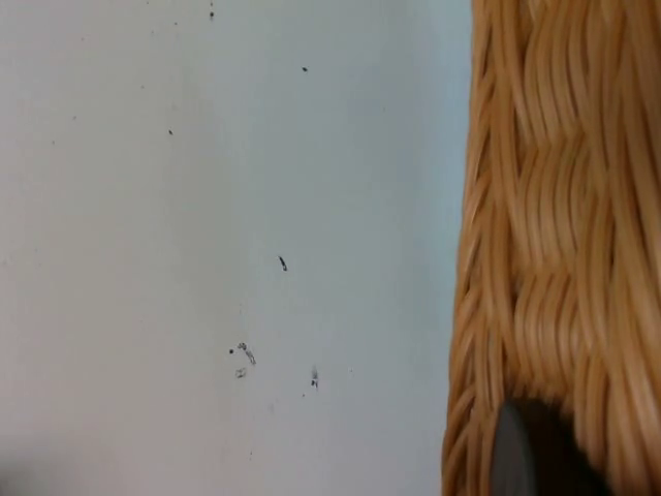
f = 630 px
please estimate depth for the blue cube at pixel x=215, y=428 There isn't a blue cube in this view.
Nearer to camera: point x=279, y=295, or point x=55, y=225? Point x=55, y=225 sits closer.
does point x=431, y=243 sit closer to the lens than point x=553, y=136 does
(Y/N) N
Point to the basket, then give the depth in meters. x=558, y=237, 0.102 m
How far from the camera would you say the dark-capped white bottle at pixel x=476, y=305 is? This photo doesn't show any dark-capped white bottle.
